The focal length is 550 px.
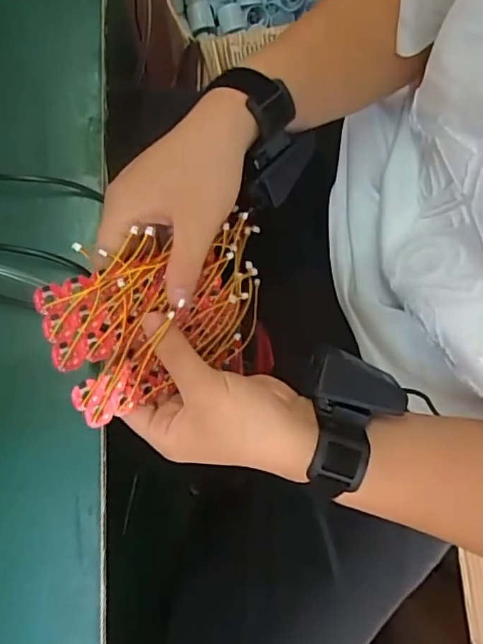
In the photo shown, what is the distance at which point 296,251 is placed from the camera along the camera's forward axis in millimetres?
546

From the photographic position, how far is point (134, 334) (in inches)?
14.75

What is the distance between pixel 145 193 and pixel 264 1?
38.02 inches

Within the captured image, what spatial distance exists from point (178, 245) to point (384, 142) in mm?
234

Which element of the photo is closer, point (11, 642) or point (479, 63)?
point (479, 63)

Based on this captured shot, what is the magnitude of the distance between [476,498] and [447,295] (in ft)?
0.435

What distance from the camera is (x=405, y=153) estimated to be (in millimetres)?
474

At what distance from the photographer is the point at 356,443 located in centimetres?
36.9

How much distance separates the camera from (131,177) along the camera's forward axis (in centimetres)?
35.3

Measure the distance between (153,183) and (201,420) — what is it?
0.522ft

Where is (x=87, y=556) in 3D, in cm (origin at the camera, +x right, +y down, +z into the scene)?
(-11.5, 16.8, 41.0)

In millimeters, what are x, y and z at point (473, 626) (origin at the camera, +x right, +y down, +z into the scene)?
(279, 367, 742)

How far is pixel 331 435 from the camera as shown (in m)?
0.366

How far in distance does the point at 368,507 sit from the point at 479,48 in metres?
0.287

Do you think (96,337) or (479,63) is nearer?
(479,63)

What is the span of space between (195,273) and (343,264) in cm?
17.4

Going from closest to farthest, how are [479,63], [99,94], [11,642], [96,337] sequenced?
[479,63] → [96,337] → [11,642] → [99,94]

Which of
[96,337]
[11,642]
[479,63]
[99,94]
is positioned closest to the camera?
[479,63]

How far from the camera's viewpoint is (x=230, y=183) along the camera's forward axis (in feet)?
1.212

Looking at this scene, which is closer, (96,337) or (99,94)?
(96,337)

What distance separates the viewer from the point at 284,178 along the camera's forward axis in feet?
1.285

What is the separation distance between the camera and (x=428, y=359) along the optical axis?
472mm

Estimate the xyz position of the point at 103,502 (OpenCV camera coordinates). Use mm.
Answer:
(-106, 132, 418)
